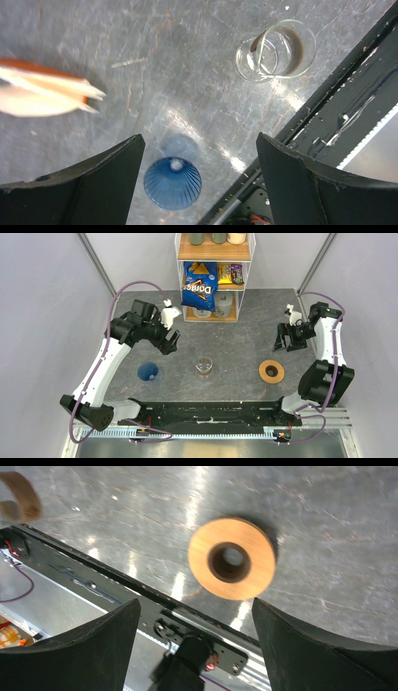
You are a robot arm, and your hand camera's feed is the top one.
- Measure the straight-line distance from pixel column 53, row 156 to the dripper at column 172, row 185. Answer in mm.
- They're about 256 millimeters apart.
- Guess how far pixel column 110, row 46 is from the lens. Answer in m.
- 0.370 meters.
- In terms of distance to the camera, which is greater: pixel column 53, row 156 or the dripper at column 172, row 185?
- Pixel column 53, row 156 is more distant.
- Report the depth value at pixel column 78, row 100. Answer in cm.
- Roughly 33.1 centimeters.
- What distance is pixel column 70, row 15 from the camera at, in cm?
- It's 35.9 centimeters away.
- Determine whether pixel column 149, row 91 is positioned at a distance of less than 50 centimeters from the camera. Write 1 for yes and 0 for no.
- 1
